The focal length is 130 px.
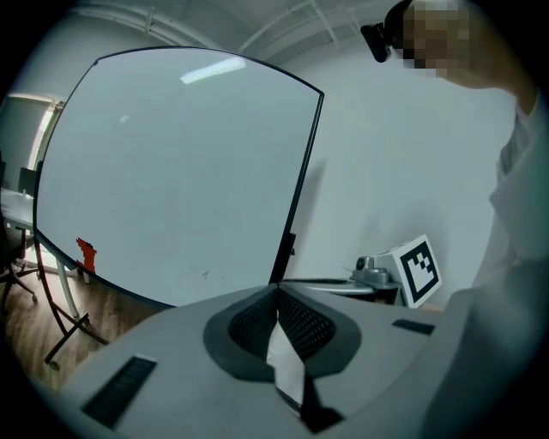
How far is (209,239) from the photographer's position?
344 mm

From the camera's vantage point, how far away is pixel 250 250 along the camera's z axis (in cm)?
38.0

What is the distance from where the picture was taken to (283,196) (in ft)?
1.318

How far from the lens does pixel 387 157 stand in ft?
1.420

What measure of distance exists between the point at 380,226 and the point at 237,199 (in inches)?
21.07

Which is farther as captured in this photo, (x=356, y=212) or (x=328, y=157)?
(x=328, y=157)

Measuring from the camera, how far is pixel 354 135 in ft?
1.760

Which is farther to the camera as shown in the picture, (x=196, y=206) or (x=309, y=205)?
(x=309, y=205)

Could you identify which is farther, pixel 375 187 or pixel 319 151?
pixel 319 151

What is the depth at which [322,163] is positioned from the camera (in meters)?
0.630

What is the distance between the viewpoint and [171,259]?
31.3 cm

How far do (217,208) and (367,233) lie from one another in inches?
21.74

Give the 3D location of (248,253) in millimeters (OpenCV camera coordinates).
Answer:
(-81, 103, 378)

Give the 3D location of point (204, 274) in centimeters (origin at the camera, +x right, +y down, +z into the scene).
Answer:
(-21.0, 16.6, 34.1)

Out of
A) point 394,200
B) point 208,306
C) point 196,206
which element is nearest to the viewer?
point 208,306

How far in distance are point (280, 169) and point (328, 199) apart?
1.010 ft

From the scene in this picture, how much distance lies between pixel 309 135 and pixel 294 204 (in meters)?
0.260

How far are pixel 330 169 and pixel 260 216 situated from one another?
0.459 metres

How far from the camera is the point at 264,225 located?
0.389 metres

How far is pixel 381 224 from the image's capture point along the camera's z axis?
426 mm

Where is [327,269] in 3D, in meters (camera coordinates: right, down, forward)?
(0.231, 0.224, 0.529)

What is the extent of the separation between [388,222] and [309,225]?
13.59 inches

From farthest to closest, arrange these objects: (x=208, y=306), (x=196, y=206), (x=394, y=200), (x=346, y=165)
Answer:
(x=346, y=165) → (x=394, y=200) → (x=196, y=206) → (x=208, y=306)
